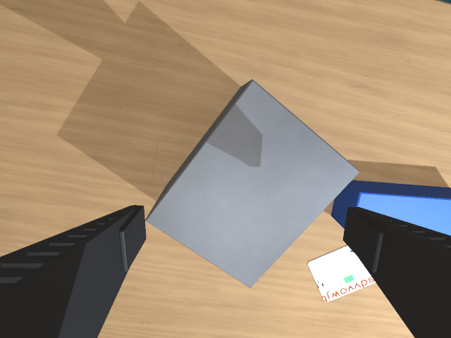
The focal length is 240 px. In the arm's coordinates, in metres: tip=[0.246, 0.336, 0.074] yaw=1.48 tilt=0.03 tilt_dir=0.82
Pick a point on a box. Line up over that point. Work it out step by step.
Box: at (250, 186)
Spot straight below the gripper: (239, 195)
Gap right in the picture: about 0.007 m
Gap up in the picture: about 0.006 m
Picture right, in the arm's axes = (cos(yaw), sin(yaw)) = (cos(1.48), sin(1.48)) = (0.091, 0.996)
Picture up, in the arm's axes = (-sin(yaw), cos(yaw)) = (-0.996, 0.091)
Move = gap right * picture right + gap up * picture up = 0.007 * (0.091, 0.996) + 0.006 * (-0.996, 0.091) = (-0.005, 0.008) m
Target = tip + move = (0.246, 0.336) + (-0.005, 0.008) = (0.241, 0.344) m
Distance to move = sqrt((-0.005)^2 + 0.008^2) = 0.009 m
Lined up already (within 0.02 m)? 0.009 < 0.02, so yes
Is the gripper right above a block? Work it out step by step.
Block: at (398, 203)
Spot straight below the gripper: (239, 195)
Gap right in the picture: about 0.125 m
Gap up in the picture: about -0.020 m
Picture right, in the arm's axes = (cos(yaw), sin(yaw)) = (cos(1.48), sin(1.48)) = (0.091, 0.996)
Picture up, in the arm's axes = (-sin(yaw), cos(yaw)) = (-0.996, 0.091)
Move = gap right * picture right + gap up * picture up = 0.125 * (0.091, 0.996) + (-0.020) * (-0.996, 0.091) = (0.031, 0.123) m
Target = tip + move = (0.246, 0.336) + (0.031, 0.123) = (0.277, 0.459) m
Distance to move = sqrt(0.031^2 + 0.123^2) = 0.127 m
Lined up (within 0.02 m)? 0.127 >= 0.02, so no
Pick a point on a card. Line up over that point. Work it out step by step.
Card: at (339, 273)
Spot straight below the gripper: (239, 195)
Gap right in the picture: about 0.108 m
Gap up in the picture: about -0.110 m
Picture right, in the arm's axes = (cos(yaw), sin(yaw)) = (cos(1.48), sin(1.48)) = (0.091, 0.996)
Picture up, in the arm's axes = (-sin(yaw), cos(yaw)) = (-0.996, 0.091)
Move = gap right * picture right + gap up * picture up = 0.108 * (0.091, 0.996) + (-0.110) * (-0.996, 0.091) = (0.119, 0.098) m
Target = tip + move = (0.246, 0.336) + (0.119, 0.098) = (0.365, 0.434) m
Distance to move = sqrt(0.119^2 + 0.098^2) = 0.154 m
Lined up already (within 0.02 m)? 0.154 >= 0.02, so no
